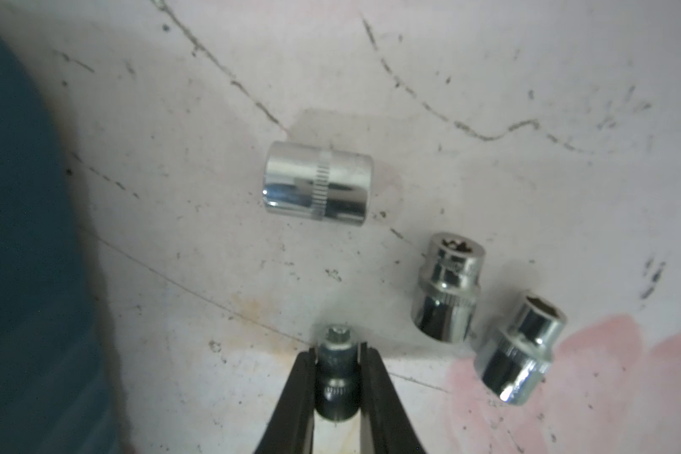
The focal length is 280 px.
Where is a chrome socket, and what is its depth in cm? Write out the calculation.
Position in the image: (448, 290)
Edge pixels: (432, 337), (464, 237)
Size in the image = √((464 − 432)² + (337 − 237)²) = 105 px
Physical size ≈ 2.9 cm
Distance = focal length × physical size / size in the image = 280 × 2.9 / 105 = 7.7 cm
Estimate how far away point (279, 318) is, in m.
0.099
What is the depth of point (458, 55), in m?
0.074
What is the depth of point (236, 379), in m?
0.107
